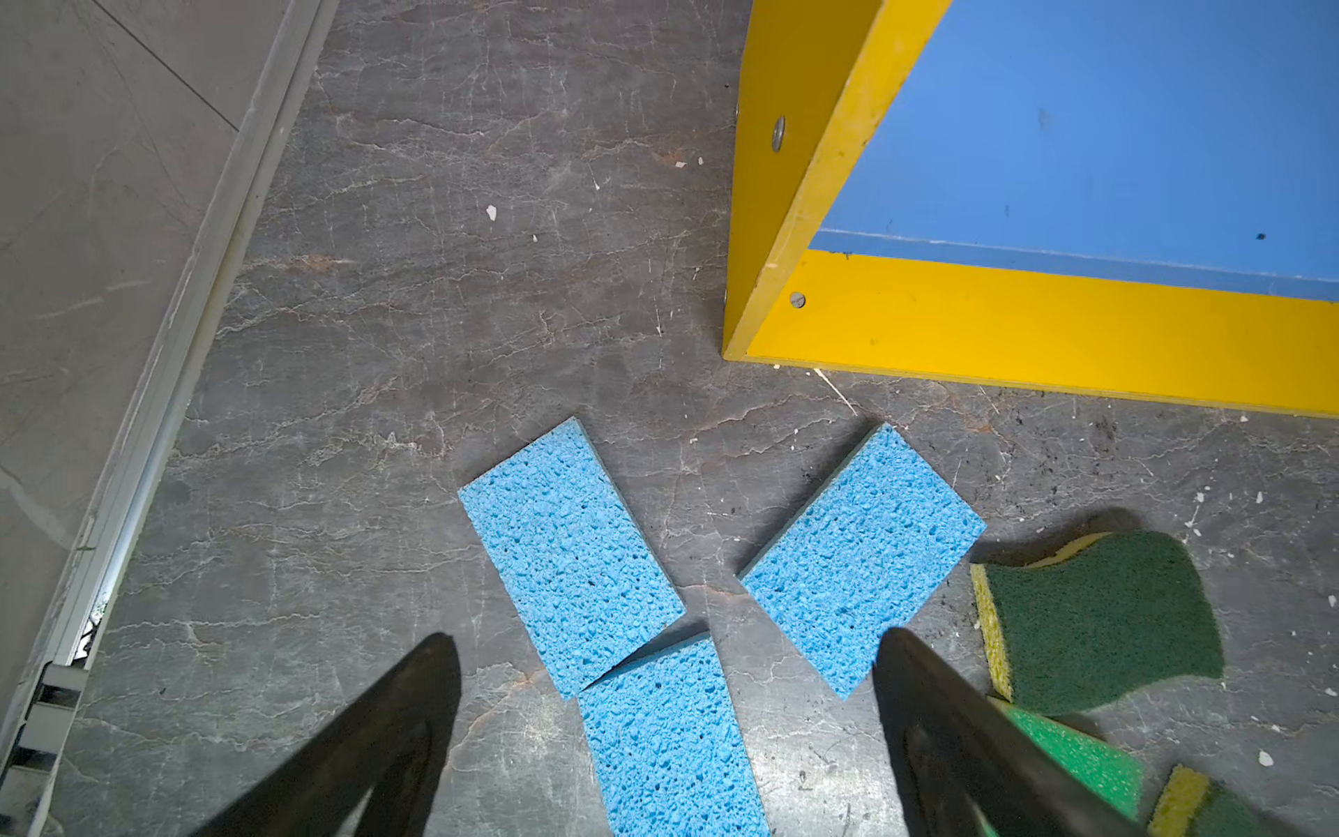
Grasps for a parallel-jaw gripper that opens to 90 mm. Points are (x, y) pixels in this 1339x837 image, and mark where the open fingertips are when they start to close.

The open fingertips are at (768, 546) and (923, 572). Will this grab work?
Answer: No

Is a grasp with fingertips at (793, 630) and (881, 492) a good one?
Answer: No

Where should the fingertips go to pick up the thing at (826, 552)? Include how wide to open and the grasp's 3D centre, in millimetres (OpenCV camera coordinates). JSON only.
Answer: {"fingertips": [[797, 489], [900, 629]], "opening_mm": 89, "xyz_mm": [102, 84, 267]}

